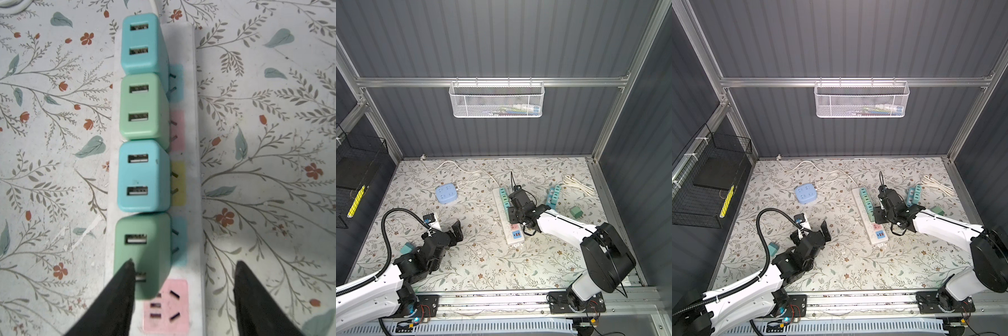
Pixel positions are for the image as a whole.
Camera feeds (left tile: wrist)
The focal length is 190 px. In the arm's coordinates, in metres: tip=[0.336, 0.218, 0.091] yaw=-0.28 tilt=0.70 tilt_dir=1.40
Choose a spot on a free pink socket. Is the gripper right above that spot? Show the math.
Free pink socket: pixel (166, 305)
Going straight down, the gripper lands at: (189, 250)
Offset right in the image: about -0.018 m
Offset up in the image: about -0.035 m
Image right, in the arm's axes = (cos(yaw), sin(yaw)) = (cos(-0.28), sin(-0.28)) = (0.961, -0.276)
Image up, in the arm's axes = (-sin(yaw), cos(yaw)) = (0.276, 0.961)
Move = offset right * image right + offset up * image up = -0.018 * (0.961, -0.276) + (-0.035) * (0.276, 0.961) = (-0.027, -0.029) m
Target = tip + move = (0.336, 0.218) + (-0.027, -0.029) = (0.309, 0.189) m
Distance to move = sqrt((-0.027)^2 + (-0.029)^2) = 0.040 m
Lined up (within 0.02 m)? 0.040 >= 0.02, so no
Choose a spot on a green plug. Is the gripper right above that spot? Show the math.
Green plug: pixel (141, 244)
Going straight down, the gripper lands at: (189, 250)
Offset right in the image: about -0.024 m
Offset up in the image: about 0.011 m
Image right, in the arm's axes = (cos(yaw), sin(yaw)) = (cos(-0.28), sin(-0.28)) = (0.961, -0.276)
Image up, in the arm's axes = (-sin(yaw), cos(yaw)) = (0.276, 0.961)
Move = offset right * image right + offset up * image up = -0.024 * (0.961, -0.276) + 0.011 * (0.276, 0.961) = (-0.020, 0.017) m
Target = tip + move = (0.336, 0.218) + (-0.020, 0.017) = (0.316, 0.235) m
Distance to move = sqrt((-0.020)^2 + 0.017^2) = 0.026 m
Lined up (within 0.02 m)? 0.026 >= 0.02, so no
